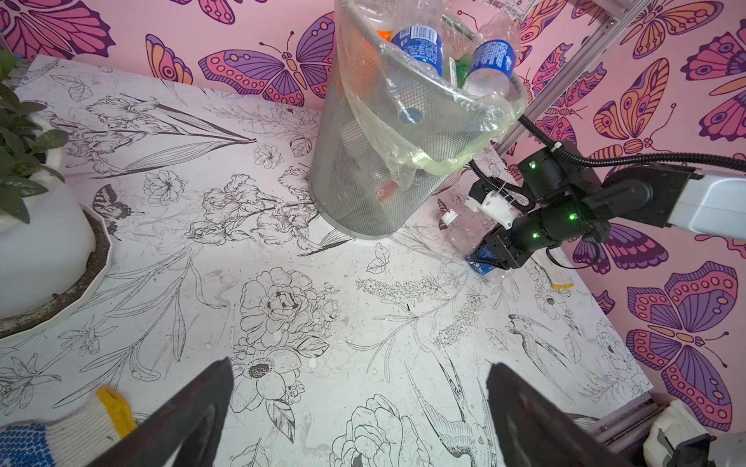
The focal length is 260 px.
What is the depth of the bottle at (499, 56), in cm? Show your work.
Physical size ≈ 5.1 cm
Edges: (475, 50), (515, 60)
Size in the image = √((515 − 475)² + (60 − 50)²) = 41 px
Distance from the camera = focal length × physical size ÷ size in the image = 260 × 5.1 ÷ 41 = 32.3 cm
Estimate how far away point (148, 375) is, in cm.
28.2
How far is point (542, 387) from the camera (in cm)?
45.1
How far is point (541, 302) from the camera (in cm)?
56.4
